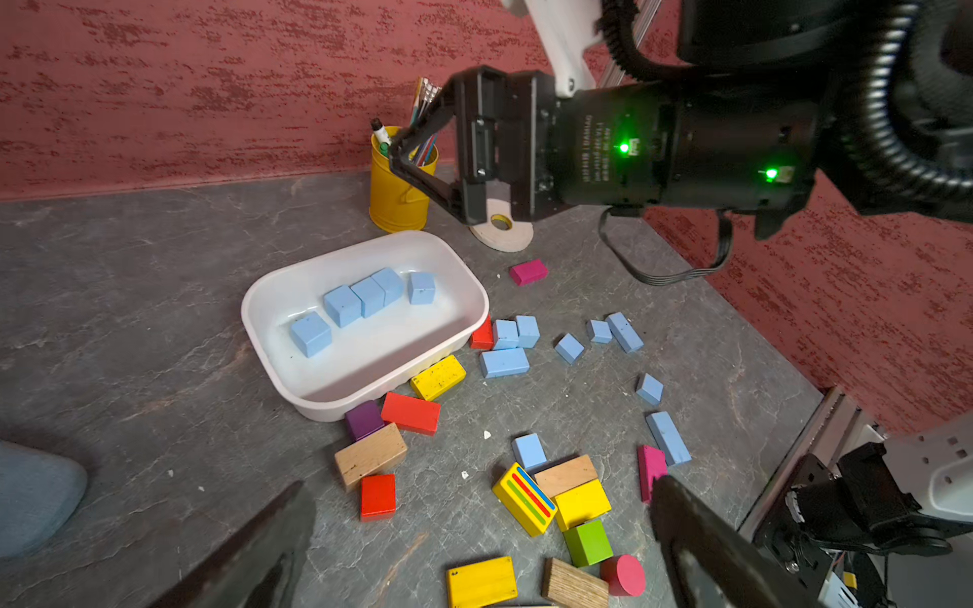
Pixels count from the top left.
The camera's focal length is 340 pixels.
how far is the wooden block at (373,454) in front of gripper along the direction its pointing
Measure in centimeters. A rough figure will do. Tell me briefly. The approach depth from the fingertips to the wooden block at (373,454) is about 16 cm.
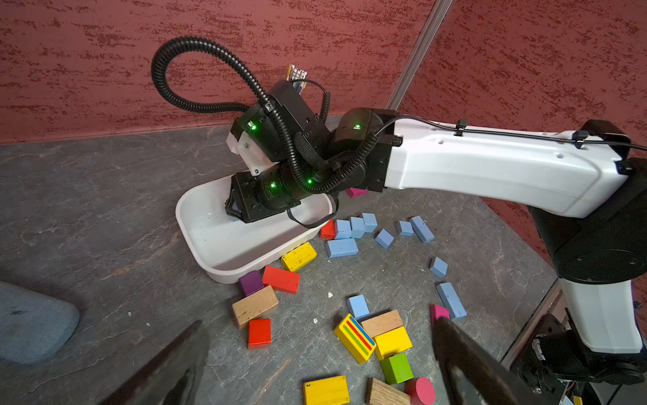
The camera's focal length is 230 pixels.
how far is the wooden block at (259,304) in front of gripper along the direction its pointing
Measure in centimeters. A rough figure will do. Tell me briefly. The approach depth from the fingertips to the wooden block at (259,304) is about 17 cm.
